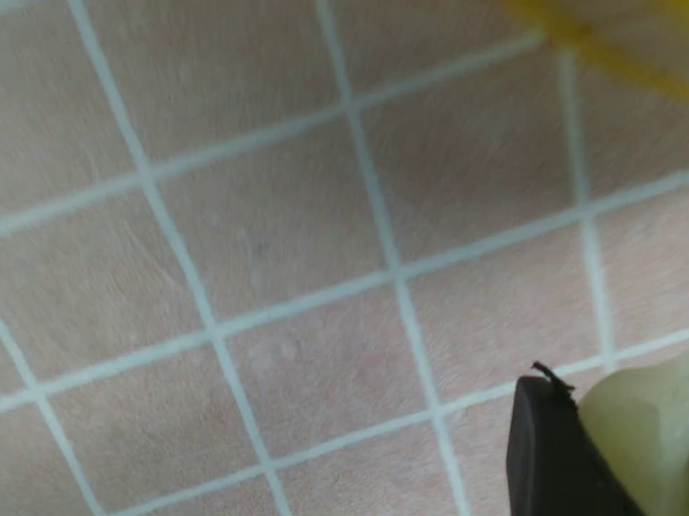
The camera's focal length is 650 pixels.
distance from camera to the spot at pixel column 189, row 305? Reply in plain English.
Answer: About 15.8 cm.
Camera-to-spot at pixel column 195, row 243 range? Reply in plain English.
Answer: It's roughly 15.4 cm from the lens.
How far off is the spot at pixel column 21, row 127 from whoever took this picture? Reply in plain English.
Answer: Roughly 14.5 cm.
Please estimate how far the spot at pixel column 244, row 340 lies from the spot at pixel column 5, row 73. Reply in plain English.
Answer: Around 7.8 cm.
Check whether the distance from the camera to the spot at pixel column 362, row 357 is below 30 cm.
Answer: Yep.
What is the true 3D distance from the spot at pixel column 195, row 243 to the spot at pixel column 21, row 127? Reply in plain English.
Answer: About 4.4 cm apart.
